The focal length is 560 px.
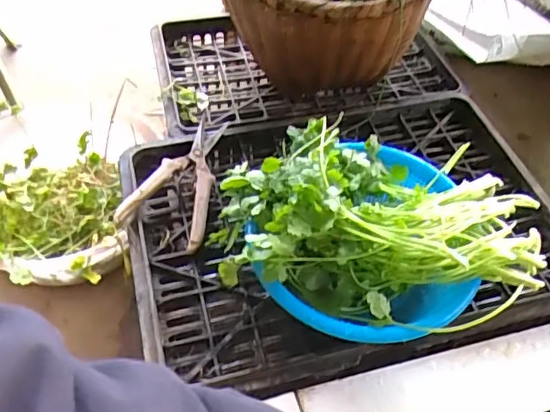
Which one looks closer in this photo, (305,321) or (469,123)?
(305,321)

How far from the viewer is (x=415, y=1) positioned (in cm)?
65.3

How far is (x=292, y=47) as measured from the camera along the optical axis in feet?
2.342

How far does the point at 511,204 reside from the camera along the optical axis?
1.667 feet

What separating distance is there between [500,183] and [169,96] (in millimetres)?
458

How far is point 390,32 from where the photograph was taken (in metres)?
0.682

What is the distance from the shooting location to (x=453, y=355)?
540 mm

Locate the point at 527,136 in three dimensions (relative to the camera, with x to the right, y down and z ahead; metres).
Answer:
(0.376, -0.104, 0.826)

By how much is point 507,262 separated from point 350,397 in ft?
0.604

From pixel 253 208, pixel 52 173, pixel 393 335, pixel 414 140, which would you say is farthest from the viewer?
pixel 52 173

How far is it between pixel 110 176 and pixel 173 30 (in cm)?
25.2

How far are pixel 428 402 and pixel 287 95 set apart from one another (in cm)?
48.4

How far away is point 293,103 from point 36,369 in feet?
2.347

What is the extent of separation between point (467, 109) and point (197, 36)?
440 millimetres

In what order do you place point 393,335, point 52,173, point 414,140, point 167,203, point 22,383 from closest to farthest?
point 22,383, point 393,335, point 167,203, point 414,140, point 52,173

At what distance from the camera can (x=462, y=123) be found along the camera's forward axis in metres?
0.745

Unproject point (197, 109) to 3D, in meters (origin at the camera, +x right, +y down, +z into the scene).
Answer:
(-0.112, -0.138, 0.801)

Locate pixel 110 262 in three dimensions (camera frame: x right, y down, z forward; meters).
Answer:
(-0.245, 0.084, 0.831)

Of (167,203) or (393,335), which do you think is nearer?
(393,335)

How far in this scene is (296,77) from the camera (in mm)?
782

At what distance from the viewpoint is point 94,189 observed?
2.824ft

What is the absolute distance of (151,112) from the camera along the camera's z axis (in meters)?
1.102

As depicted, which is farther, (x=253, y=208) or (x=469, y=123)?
(x=469, y=123)
